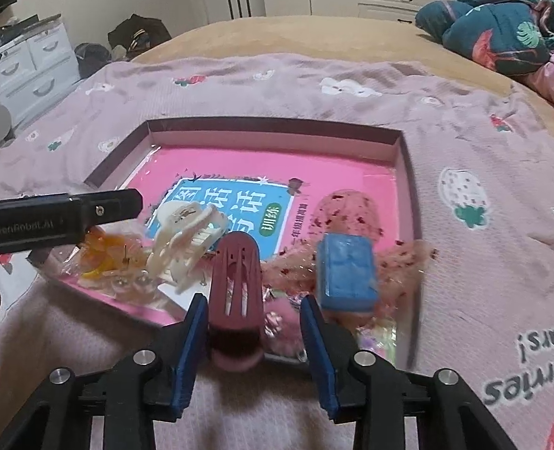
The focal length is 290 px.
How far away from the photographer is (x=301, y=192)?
0.847 ft

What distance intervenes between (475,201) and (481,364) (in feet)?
0.490

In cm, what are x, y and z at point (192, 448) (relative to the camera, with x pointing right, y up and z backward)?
(-4.5, -12.7, -12.3)

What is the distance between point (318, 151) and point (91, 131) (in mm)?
368

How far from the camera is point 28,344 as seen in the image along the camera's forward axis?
16.0cm

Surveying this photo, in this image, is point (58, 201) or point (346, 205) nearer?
point (58, 201)

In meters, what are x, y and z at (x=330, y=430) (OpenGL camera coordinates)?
(0.032, -0.113, -0.129)

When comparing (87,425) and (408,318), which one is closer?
(87,425)

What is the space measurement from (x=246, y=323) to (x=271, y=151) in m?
0.229

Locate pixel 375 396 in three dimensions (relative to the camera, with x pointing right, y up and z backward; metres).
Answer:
(0.026, -0.044, -0.062)

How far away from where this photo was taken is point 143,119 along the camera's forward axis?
392 millimetres

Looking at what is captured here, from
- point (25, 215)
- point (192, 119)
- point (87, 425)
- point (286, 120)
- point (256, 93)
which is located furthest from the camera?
point (256, 93)

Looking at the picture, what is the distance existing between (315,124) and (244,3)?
319.7 cm

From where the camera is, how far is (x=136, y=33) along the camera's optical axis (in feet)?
5.406

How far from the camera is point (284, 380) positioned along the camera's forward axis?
15.3cm

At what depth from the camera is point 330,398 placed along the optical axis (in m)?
0.067

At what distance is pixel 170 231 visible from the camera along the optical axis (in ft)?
0.605

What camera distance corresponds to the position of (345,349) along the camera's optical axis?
0.278ft

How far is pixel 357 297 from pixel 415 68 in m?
0.509

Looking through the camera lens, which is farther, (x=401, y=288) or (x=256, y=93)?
(x=256, y=93)

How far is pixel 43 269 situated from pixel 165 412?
199 millimetres

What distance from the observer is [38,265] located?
180 millimetres

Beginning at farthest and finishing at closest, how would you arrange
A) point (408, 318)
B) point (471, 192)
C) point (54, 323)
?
1. point (471, 192)
2. point (54, 323)
3. point (408, 318)
